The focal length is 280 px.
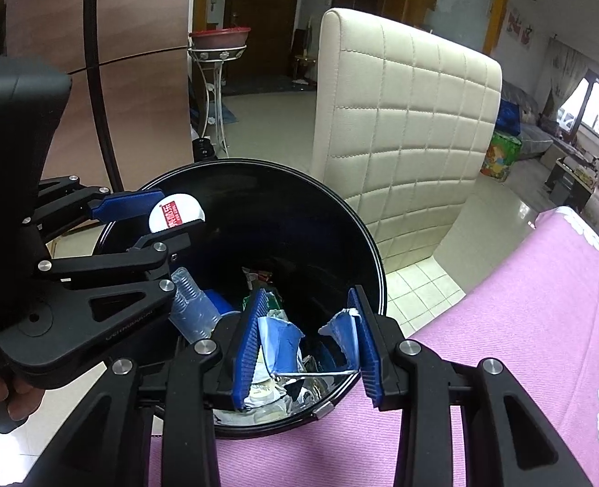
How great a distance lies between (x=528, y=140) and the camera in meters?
2.279

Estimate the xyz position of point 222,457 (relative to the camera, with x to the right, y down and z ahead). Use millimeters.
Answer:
(-43, 118, 117)

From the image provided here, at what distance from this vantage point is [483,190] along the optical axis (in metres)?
1.948

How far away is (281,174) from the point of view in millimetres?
246

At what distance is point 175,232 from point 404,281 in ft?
1.866

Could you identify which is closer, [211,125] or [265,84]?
[211,125]

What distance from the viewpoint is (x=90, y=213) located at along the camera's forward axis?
0.444ft

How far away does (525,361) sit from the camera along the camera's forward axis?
16.5 cm

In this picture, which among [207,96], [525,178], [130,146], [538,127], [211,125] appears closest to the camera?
[130,146]

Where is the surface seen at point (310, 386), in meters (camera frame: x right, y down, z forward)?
(0.012, 0.161, 0.289)

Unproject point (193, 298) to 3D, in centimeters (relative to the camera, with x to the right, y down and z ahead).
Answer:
(-11.2, 6.0, 28.2)

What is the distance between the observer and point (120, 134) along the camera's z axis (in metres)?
0.977

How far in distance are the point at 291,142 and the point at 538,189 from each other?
105.16 inches

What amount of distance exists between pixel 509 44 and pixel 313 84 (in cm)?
295.8

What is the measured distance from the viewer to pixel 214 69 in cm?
125.7

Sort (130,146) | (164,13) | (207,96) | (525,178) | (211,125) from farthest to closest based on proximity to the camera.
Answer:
(525,178)
(211,125)
(207,96)
(130,146)
(164,13)

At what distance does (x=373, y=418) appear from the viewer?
14.1 centimetres

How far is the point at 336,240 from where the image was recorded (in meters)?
0.247

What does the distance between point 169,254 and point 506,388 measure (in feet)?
0.502

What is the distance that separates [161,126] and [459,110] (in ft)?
3.754

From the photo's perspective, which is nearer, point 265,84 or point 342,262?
point 342,262

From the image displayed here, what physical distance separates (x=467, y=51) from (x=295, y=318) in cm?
49.8
